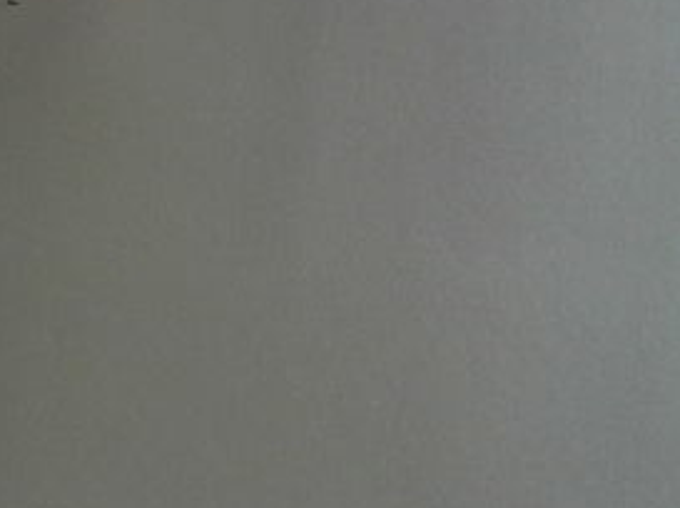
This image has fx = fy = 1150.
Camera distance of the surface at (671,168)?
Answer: about 36.1 cm
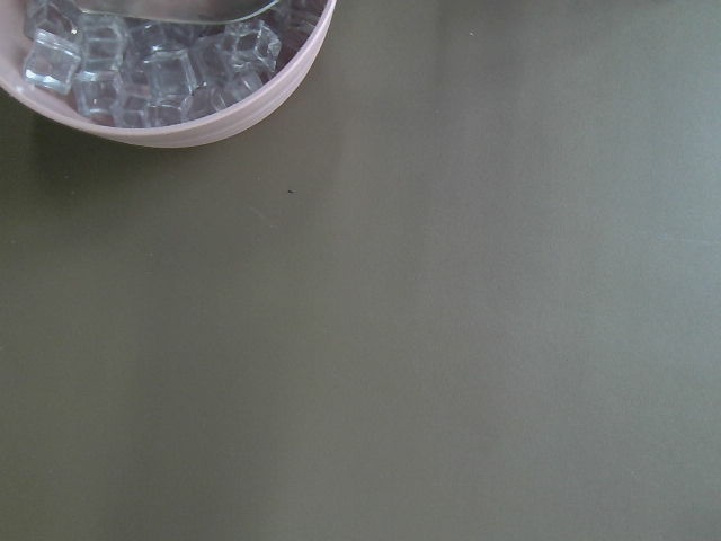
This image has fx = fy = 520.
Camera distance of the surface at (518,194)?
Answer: about 34.5 cm
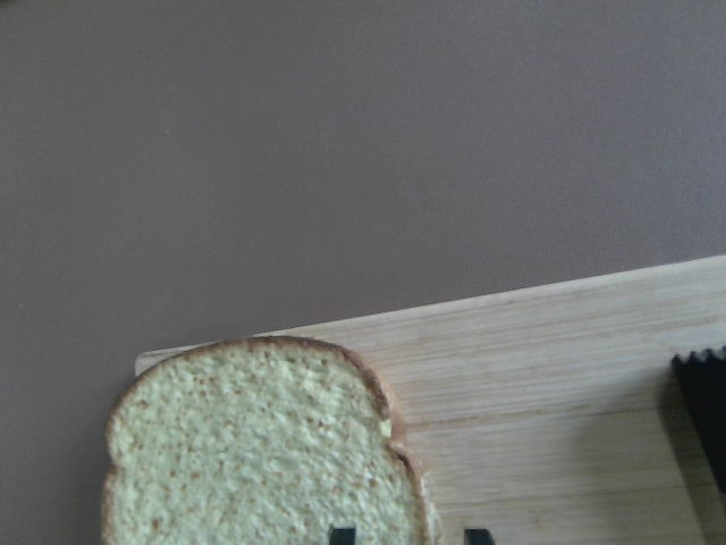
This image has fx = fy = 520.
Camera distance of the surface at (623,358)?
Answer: about 15.9 cm
